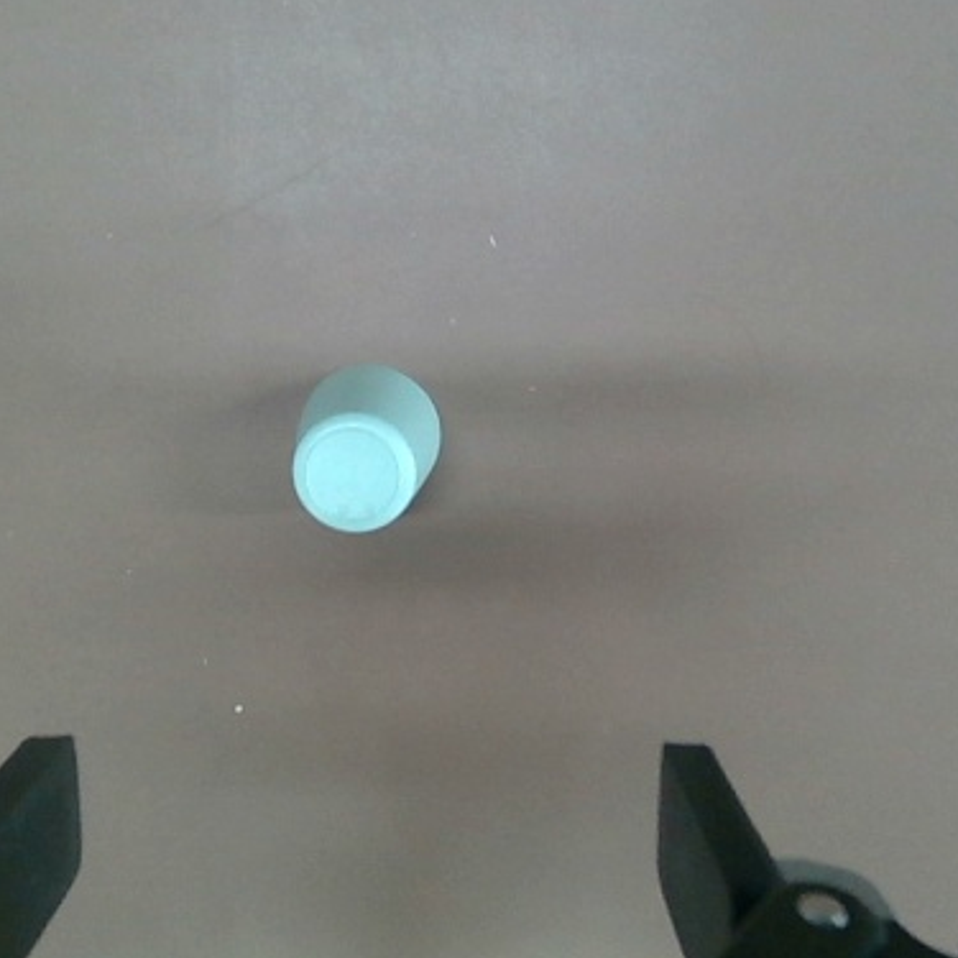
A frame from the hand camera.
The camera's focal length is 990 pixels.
In the approach direction, what's the distance between the fingertips and the pale mint green tapered cup at [369, 450]?
Looks like 0.282 meters.
Is the gripper's aim off the pale mint green tapered cup at [369, 450] by no more than 0.05 meters?
Yep
